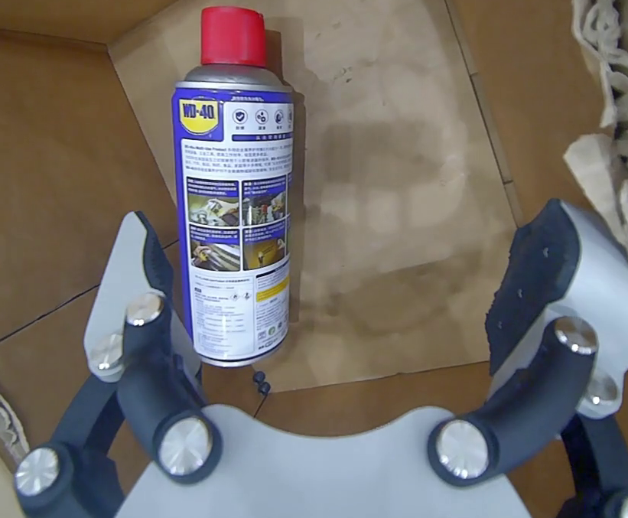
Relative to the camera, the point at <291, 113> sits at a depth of 7.4 inches.
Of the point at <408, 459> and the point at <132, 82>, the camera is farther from the point at <132, 82>.
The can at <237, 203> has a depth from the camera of 7.4 inches.
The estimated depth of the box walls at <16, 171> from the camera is 6.9 inches.
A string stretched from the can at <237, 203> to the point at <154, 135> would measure 4.6 inches.
